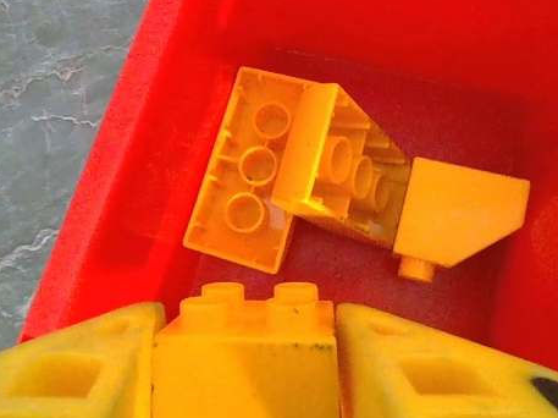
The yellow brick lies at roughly 81 mm from the camera.
